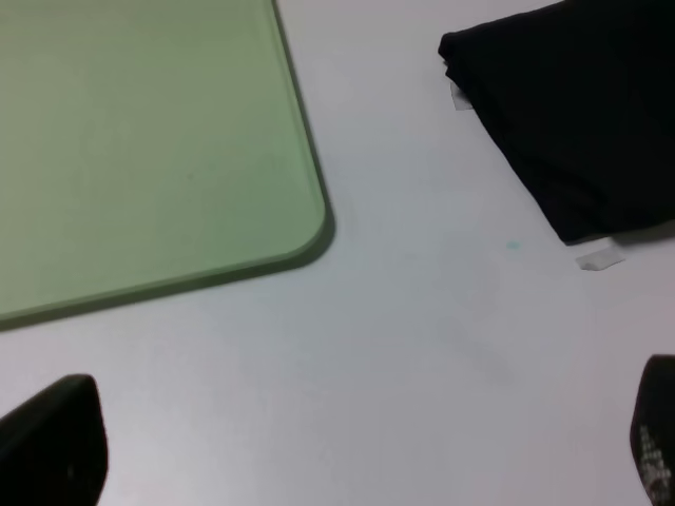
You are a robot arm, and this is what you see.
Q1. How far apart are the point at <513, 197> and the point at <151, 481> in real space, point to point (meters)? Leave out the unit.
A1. 0.283

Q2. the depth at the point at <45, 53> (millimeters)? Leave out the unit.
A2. 517

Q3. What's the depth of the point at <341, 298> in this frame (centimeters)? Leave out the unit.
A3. 39.9

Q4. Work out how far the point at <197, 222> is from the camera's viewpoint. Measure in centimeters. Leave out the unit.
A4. 42.8

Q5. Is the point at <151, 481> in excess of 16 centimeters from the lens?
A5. yes

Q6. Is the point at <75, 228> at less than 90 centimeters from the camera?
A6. yes

